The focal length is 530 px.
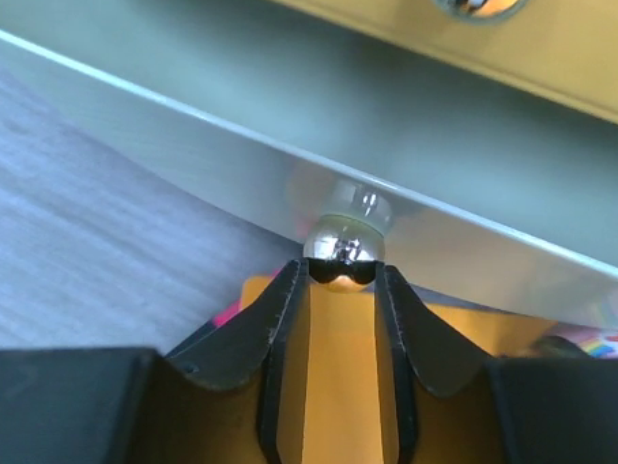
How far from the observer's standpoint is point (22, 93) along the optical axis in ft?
0.729

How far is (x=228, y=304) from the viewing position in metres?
0.203

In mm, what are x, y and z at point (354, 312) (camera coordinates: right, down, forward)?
(17, 29, 191)

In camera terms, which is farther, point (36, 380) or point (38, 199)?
point (38, 199)

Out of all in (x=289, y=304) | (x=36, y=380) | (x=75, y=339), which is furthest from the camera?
(x=75, y=339)

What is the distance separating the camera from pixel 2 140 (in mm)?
216

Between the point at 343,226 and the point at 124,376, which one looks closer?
the point at 124,376

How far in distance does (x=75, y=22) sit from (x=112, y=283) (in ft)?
0.302

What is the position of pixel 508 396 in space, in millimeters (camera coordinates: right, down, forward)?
(14, 12, 37)

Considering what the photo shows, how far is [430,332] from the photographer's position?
0.095m

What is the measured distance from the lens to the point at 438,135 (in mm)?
206

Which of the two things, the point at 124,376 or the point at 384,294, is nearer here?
the point at 124,376

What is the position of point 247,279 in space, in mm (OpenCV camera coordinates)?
(-23, 18, 206)

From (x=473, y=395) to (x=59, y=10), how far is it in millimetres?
156

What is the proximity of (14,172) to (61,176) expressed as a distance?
0.018m

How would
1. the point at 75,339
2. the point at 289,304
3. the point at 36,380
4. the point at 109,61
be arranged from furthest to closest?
the point at 75,339 → the point at 109,61 → the point at 289,304 → the point at 36,380

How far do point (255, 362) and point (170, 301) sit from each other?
128mm

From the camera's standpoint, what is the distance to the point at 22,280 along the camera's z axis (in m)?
0.202

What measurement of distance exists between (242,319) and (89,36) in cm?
10.9

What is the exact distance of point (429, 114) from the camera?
0.680 feet

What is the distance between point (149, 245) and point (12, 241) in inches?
1.92

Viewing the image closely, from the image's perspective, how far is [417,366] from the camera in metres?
0.079

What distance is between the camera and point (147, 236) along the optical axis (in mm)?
209
